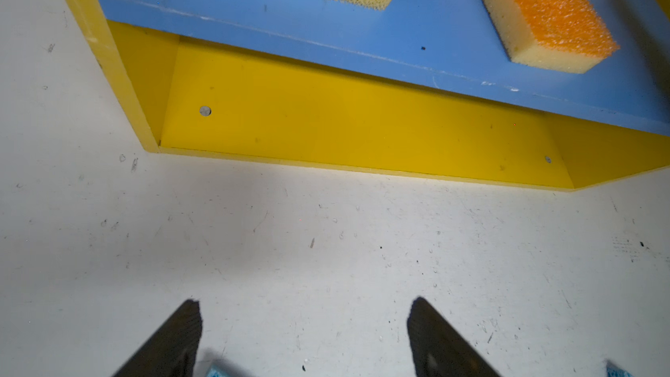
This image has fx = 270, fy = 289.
The arm's lateral step to align the jaws with the orange-topped foam sponge at pixel (553, 31) is 14 cm right.
Along the gripper's pointing direction, the orange-topped foam sponge at pixel (553, 31) lies ahead of the fingertips by 10 cm.
In the tool frame, the up-or-down offset from the tool line to the orange-topped foam sponge at pixel (553, 31) is 8 cm up.
